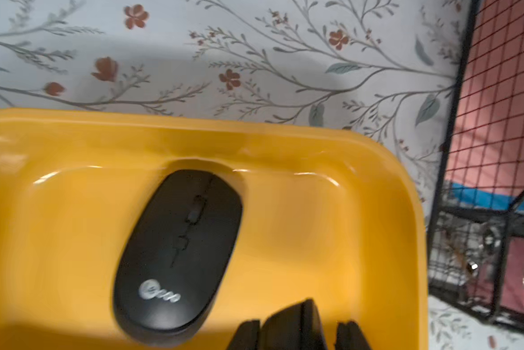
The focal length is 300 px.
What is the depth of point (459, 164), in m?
0.235
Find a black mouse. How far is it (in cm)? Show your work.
Location: (179, 246)
Edges: (129, 239), (223, 276)
Apparent span = √((223 - 129)² + (276 - 239)²) = 101 px
Real span ≈ 5.6 cm
Depth = focal length · real span / apparent span = 300 · 5.6 / 101 = 16.6 cm
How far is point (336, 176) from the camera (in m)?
0.218
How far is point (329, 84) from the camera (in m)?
0.233
